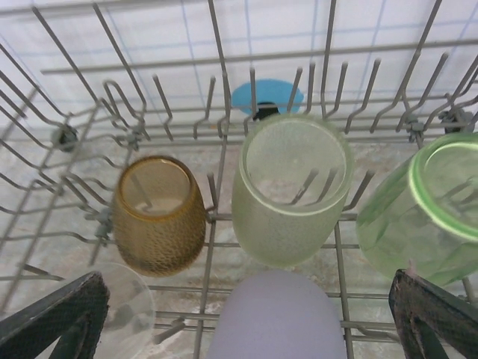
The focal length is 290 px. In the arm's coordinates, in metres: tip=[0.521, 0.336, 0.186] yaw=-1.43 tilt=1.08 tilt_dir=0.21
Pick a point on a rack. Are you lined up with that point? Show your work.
Rack: at (65, 188)
Going straight down, the gripper lands at: (275, 346)
Offset right in the image ≈ -0.250 m
Offset up in the image ≈ 0.172 m
Image right, in the arm's axes = (cos(yaw), sin(yaw)) = (cos(-1.43), sin(-1.43)) = (0.140, -0.990)
Image up, in the arm's axes = (-sin(yaw), cos(yaw)) = (0.990, 0.140)
Move = offset right * image right + offset up * image up = -0.250 * (0.140, -0.990) + 0.172 * (0.990, 0.140) = (0.135, 0.272) m
New position = tip + move = (0.521, 0.336) + (0.135, 0.272) = (0.656, 0.608) m
Distance to move = sqrt(0.135^2 + 0.272^2) = 0.304 m
Lined up (within 0.02 m)? 0.304 >= 0.02, so no
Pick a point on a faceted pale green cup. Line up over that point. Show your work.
Faceted pale green cup: at (419, 218)
Going straight down, the gripper lands at: (275, 346)
Offset right in the image ≈ 0.086 m
Offset up in the image ≈ 0.047 m
Image right, in the arm's axes = (cos(yaw), sin(yaw)) = (cos(-1.43), sin(-1.43)) = (0.140, -0.990)
Image up, in the arm's axes = (-sin(yaw), cos(yaw)) = (0.990, 0.140)
Move = offset right * image right + offset up * image up = 0.086 * (0.140, -0.990) + 0.047 * (0.990, 0.140) = (0.059, -0.079) m
New position = tip + move = (0.521, 0.336) + (0.059, -0.079) = (0.580, 0.257) m
Distance to move = sqrt(0.059^2 + (-0.079)^2) = 0.099 m
Lined up already (within 0.02 m)? 0.099 >= 0.02, so no
